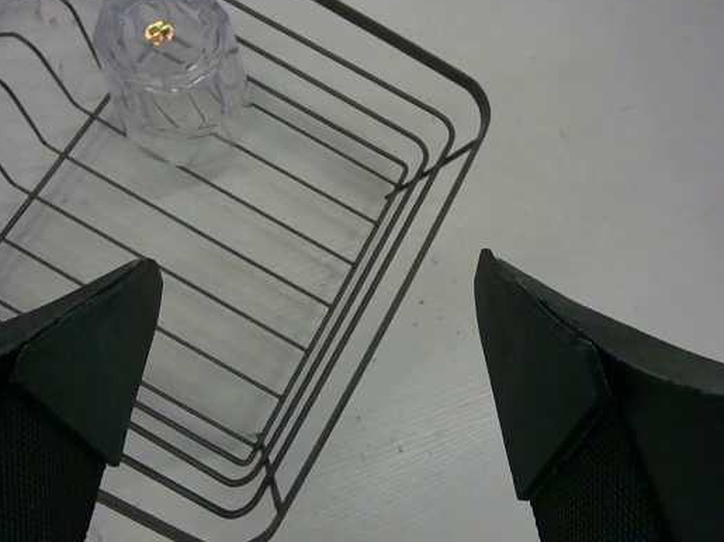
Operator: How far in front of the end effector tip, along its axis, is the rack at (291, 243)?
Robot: 14.3 cm or so.
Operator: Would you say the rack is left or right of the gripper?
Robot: It's left for the rack.
